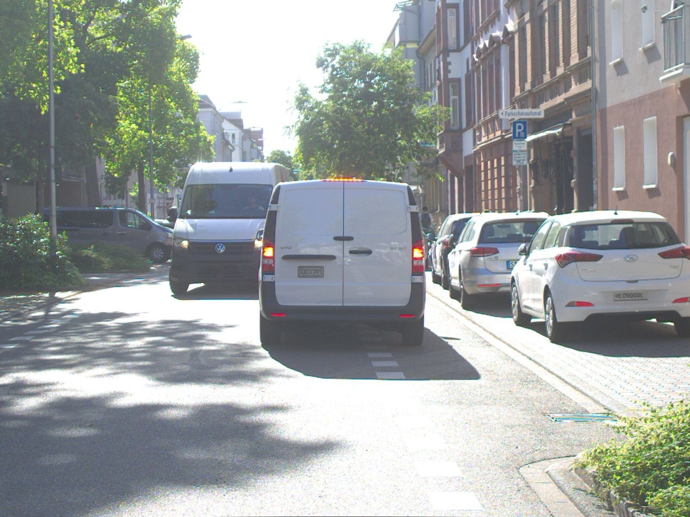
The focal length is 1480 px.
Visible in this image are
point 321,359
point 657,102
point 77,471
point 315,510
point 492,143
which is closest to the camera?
point 315,510

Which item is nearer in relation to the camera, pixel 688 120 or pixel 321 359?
pixel 321 359

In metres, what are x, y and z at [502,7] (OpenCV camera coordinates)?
(5.86, -9.30, 55.04)

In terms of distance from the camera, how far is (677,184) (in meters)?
28.7

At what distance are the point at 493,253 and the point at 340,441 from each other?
12.5 meters

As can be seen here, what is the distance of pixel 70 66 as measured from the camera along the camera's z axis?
35.0 metres

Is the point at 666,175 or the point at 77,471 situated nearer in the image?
the point at 77,471

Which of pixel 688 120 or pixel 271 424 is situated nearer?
pixel 271 424

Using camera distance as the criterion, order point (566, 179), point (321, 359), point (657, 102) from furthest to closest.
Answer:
point (566, 179)
point (657, 102)
point (321, 359)

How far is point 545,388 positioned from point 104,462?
5179mm

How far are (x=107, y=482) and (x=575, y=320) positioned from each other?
8.93 m

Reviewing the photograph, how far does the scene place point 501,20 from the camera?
5439 cm

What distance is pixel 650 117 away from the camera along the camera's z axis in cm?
3097

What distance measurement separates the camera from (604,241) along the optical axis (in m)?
16.9

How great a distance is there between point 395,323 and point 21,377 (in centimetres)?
411

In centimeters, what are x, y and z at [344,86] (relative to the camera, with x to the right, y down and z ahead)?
(-3, -654, 5652)

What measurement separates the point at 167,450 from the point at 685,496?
12.5 ft

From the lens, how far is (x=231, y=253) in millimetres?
27432

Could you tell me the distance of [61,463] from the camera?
914 cm

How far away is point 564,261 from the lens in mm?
17040

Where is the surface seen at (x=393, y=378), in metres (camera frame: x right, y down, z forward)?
(0.45, 1.11, 13.81)

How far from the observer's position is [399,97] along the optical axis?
54.0 metres

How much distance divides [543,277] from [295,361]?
419cm
